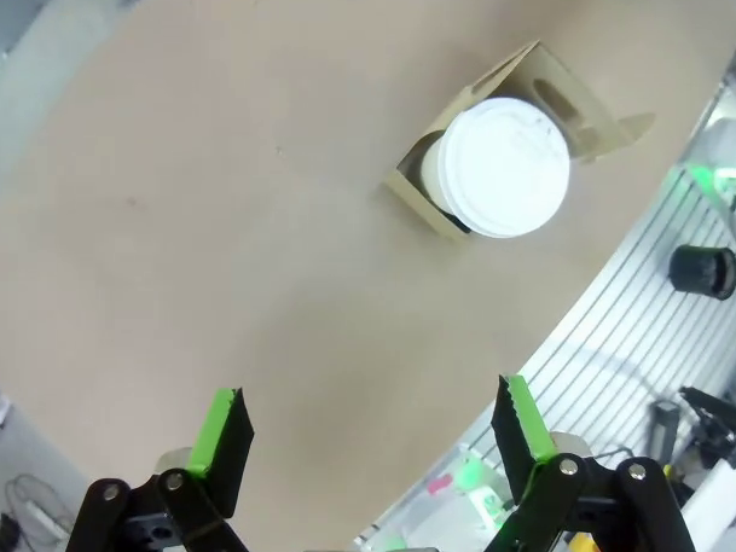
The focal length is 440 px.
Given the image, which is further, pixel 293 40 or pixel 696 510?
pixel 696 510

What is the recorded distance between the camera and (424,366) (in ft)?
1.46

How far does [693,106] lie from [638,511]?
0.59 m

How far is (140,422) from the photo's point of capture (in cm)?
42.7

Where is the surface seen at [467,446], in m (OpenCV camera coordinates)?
(0.147, 0.253, 0.608)

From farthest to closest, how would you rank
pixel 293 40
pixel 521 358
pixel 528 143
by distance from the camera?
pixel 521 358
pixel 293 40
pixel 528 143

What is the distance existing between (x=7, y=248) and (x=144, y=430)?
27.6 centimetres

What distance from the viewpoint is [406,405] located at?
0.45 metres

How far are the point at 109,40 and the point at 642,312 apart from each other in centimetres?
83.9

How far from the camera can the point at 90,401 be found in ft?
1.38

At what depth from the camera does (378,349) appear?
43.9 centimetres

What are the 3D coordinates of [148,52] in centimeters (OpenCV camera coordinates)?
(-23.8, -24.3, 39.1)

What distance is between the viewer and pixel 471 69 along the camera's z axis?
16.48 inches

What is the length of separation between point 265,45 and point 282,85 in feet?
0.17

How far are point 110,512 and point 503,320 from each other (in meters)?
0.42

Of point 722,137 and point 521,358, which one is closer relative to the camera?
point 521,358

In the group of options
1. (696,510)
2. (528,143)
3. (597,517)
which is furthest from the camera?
(696,510)

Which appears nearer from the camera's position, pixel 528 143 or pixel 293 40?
pixel 528 143

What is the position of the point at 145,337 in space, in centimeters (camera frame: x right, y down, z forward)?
(-23.5, 6.5, 42.0)

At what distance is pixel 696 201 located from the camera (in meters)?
0.60

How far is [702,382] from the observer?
637 mm

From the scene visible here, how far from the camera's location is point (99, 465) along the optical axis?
0.43m

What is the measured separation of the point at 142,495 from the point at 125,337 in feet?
1.25
